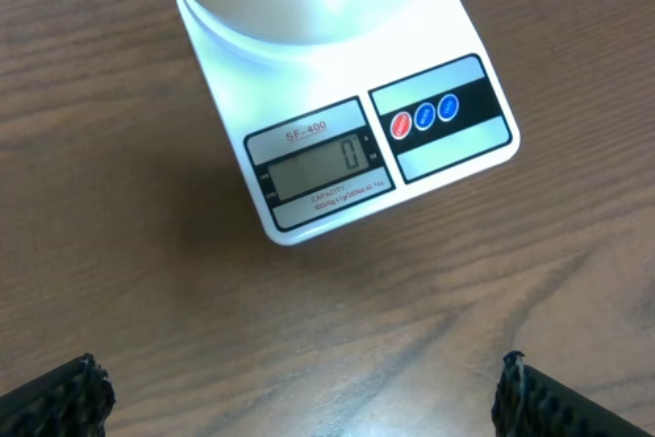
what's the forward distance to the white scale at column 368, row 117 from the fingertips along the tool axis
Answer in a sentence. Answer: The white scale at column 368, row 117 lies ahead of the gripper tips, along the gripper axis, by 6.5 in.
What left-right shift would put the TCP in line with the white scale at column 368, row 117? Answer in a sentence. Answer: To be in line with the white scale at column 368, row 117, the fingertips should slide 1.4 in right.
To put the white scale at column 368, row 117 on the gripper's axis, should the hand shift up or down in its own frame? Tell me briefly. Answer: It's up in the gripper's frame.
